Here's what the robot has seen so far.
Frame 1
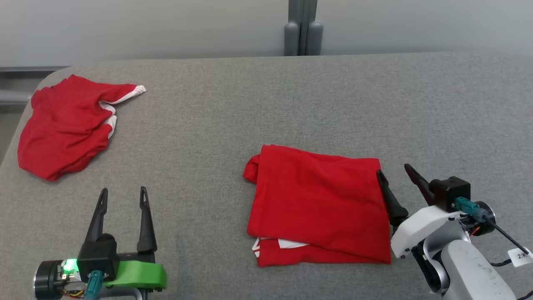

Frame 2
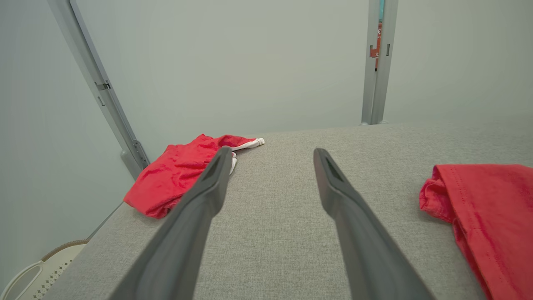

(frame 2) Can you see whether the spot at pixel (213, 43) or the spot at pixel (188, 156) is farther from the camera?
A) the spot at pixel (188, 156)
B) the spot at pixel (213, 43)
B

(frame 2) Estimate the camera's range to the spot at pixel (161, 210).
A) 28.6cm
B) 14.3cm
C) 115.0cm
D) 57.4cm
A

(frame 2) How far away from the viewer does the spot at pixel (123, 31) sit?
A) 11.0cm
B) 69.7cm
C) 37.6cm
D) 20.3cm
B

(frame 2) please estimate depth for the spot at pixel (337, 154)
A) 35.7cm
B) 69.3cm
A

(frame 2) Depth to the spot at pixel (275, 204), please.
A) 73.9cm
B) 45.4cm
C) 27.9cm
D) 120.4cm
C

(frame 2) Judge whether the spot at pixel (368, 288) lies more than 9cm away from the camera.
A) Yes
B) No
B

